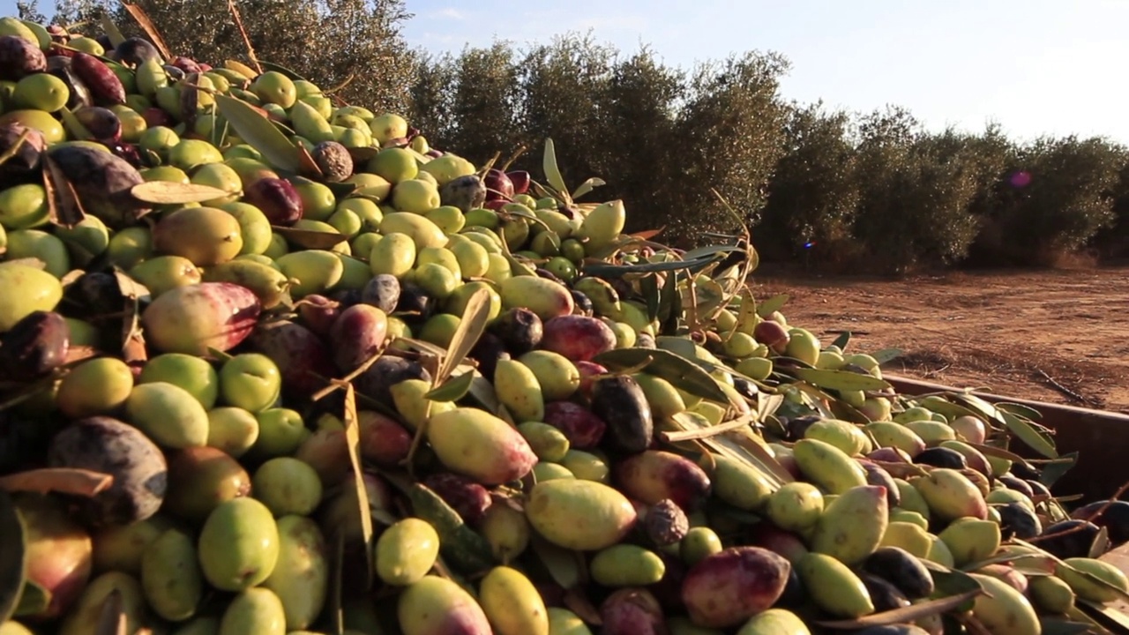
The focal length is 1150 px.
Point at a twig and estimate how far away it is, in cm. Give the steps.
Pixel: (705, 432)
Edge pixels: (661, 438), (751, 422)
Size in the image = √((751 − 661)² + (438 − 422)²) = 91 px
Physical size ≈ 2.4 cm
Depth = focal length × physical size / size in the image = 1150 × 2.4 / 91 = 30.3 cm
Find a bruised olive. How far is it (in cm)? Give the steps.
Pixel: (114, 462)
Edge pixels: (68, 426), (156, 511)
Size in the image = √((156 − 68)² + (511 − 426)²) = 122 px
Physical size ≈ 2.4 cm
Depth = focal length × physical size / size in the image = 1150 × 2.4 / 122 = 22.6 cm
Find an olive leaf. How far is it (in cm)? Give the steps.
Pixel: (359, 474)
Edge pixels: (346, 382), (370, 586)
Size in the image = √((370 − 346)² + (586 − 382)²) = 205 px
Physical size ≈ 4.4 cm
Depth = focal length × physical size / size in the image = 1150 × 4.4 / 205 = 24.7 cm
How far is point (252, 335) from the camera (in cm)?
27.6
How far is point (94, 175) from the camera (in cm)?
29.3
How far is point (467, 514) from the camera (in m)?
0.25
